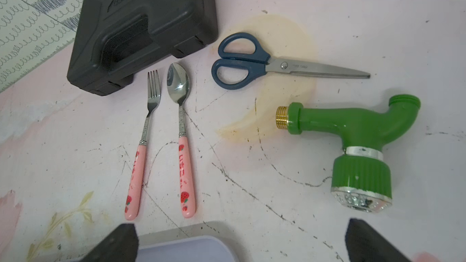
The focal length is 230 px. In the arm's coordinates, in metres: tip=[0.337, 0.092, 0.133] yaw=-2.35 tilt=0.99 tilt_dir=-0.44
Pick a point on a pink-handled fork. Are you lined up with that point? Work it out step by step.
Pink-handled fork: at (141, 151)
Going straight down, the gripper lands at: (302, 228)
Offset right in the image ≈ -0.195 m
Offset up in the image ≈ 0.078 m
Image right, in the arm's axes = (cos(yaw), sin(yaw)) = (cos(-2.35), sin(-2.35)) = (-0.703, -0.711)
Image up, in the arm's axes = (-sin(yaw), cos(yaw)) = (0.711, -0.703)
Move = offset right × image right + offset up × image up = -0.195 × (-0.703, -0.711) + 0.078 × (0.711, -0.703) = (0.193, 0.084) m
Goal = tip + move = (0.337, 0.092) + (0.193, 0.084) = (0.530, 0.176) m
Length of the move = √(0.193² + 0.084²) = 0.210 m
Lined up (within 0.02 m)? 0.210 ≥ 0.02, so no
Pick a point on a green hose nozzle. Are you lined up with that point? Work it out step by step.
Green hose nozzle: at (357, 143)
Going straight down, the gripper lands at: (302, 228)
Offset right in the image ≈ 0.052 m
Offset up in the image ≈ 0.054 m
Image right, in the arm's axes = (cos(yaw), sin(yaw)) = (cos(-2.35), sin(-2.35)) = (-0.703, -0.711)
Image up, in the arm's axes = (-sin(yaw), cos(yaw)) = (0.711, -0.703)
Move = offset right × image right + offset up × image up = 0.052 × (-0.703, -0.711) + 0.054 × (0.711, -0.703) = (0.002, -0.075) m
Goal = tip + move = (0.337, 0.092) + (0.002, -0.075) = (0.339, 0.017) m
Length of the move = √(0.002² + (-0.075)²) = 0.075 m
Lined up (within 0.02 m)? 0.075 ≥ 0.02, so no
